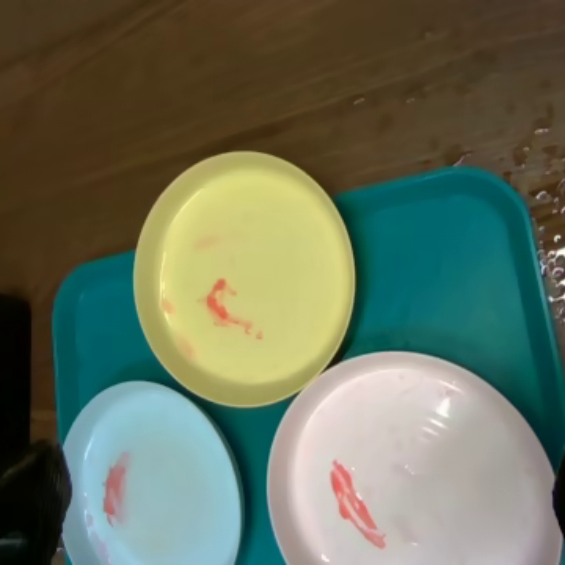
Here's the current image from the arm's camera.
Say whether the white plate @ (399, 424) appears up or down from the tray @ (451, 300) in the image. Down.
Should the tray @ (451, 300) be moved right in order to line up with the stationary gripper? No.
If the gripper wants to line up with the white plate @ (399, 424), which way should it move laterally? Right.
